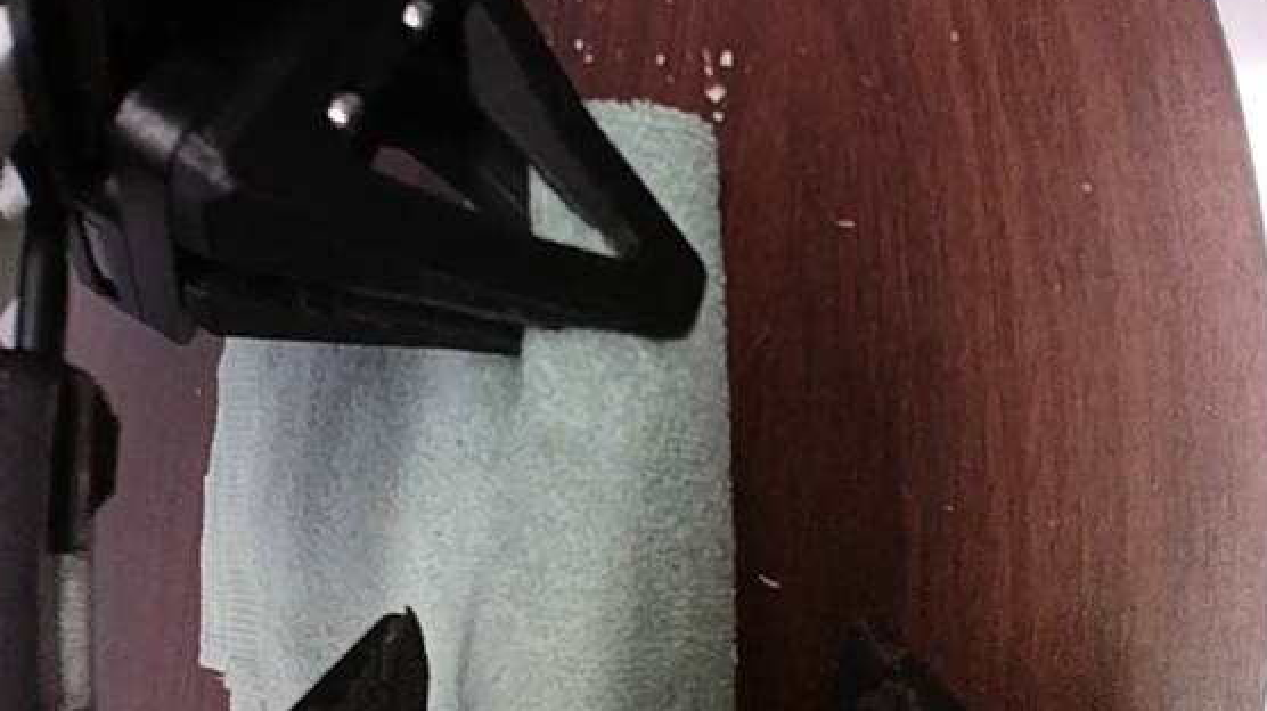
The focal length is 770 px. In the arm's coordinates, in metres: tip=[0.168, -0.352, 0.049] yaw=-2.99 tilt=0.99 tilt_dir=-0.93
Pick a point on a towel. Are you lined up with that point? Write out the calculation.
Towel: at (538, 502)
Going straight down, the gripper lands at: (670, 652)
Offset right in the image ≈ -0.016 m
Offset up in the image ≈ 0.022 m
Image right, in the arm's axes = (cos(yaw), sin(yaw)) = (cos(-2.99), sin(-2.99)) = (-0.989, -0.151)
Image up, in the arm's axes = (-sin(yaw), cos(yaw)) = (0.151, -0.989)
Move = offset right · image right + offset up · image up = -0.016 · (-0.989, -0.151) + 0.022 · (0.151, -0.989) = (0.019, -0.019) m
New position = tip + move = (0.168, -0.352) + (0.019, -0.019) = (0.187, -0.371) m
Distance to move = √(0.019² + (-0.019)²) = 0.027 m
Lined up (within 0.02 m)? 0.027 ≥ 0.02, so no
